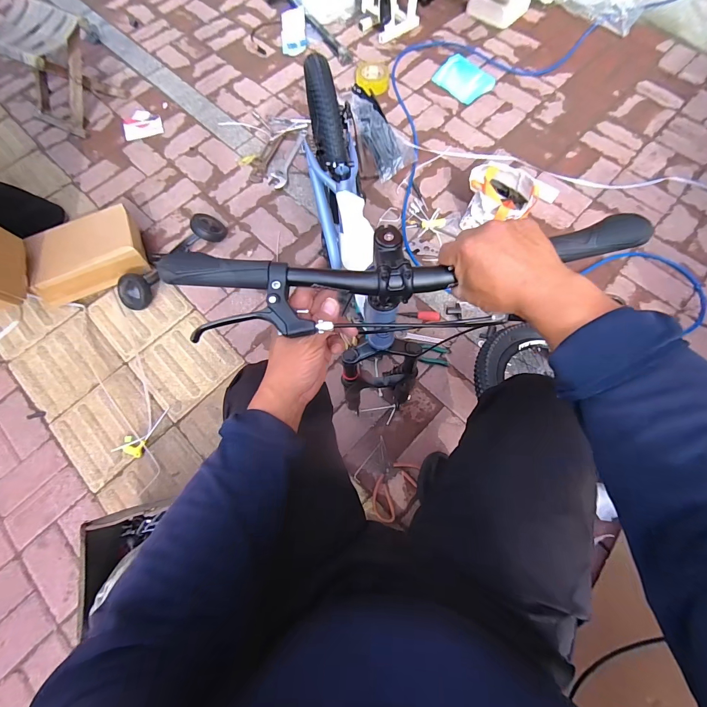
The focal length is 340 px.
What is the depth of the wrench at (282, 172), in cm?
123.7
